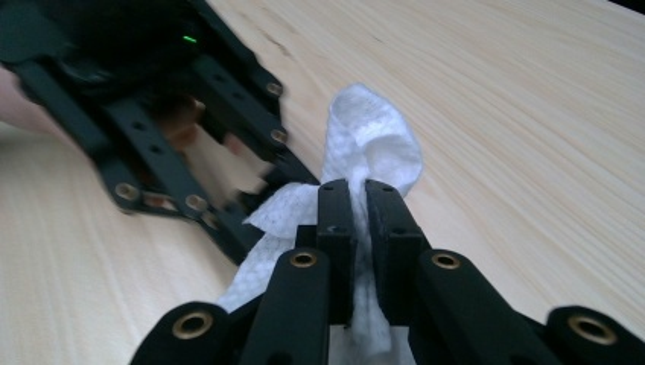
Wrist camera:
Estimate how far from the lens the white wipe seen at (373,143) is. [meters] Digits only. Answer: 0.145
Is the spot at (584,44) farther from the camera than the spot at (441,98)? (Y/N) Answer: Y.
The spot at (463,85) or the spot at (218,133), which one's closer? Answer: spot at (218,133)
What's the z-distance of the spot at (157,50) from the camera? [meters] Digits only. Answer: 0.127
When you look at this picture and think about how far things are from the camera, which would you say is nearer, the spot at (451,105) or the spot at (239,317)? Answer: spot at (239,317)
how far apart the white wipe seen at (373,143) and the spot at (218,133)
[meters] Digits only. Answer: 0.080
